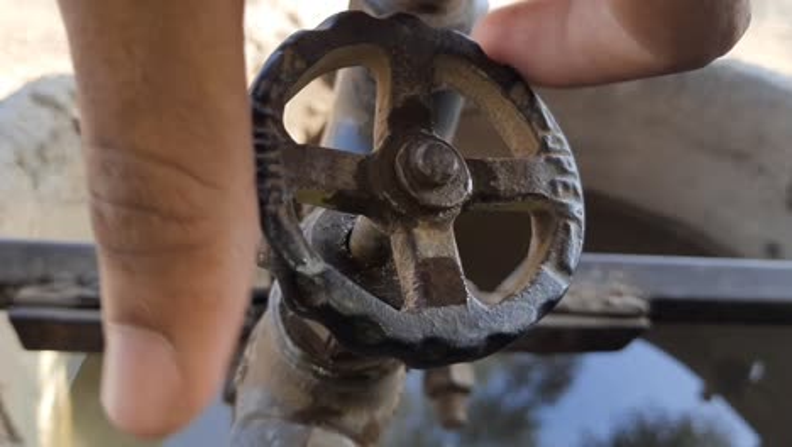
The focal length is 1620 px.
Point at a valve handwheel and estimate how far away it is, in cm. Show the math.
Position in the image: (417, 192)
Edges: (319, 29), (508, 341)
Apparent size = √((508 − 319)² + (341 − 29)²) = 365 px
Physical size ≈ 5.5 cm
Depth = focal length × physical size / apparent size = 1620 × 5.5 / 365 = 24.4 cm
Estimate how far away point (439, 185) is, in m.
0.244
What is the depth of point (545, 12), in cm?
26.6
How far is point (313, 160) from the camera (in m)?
0.239
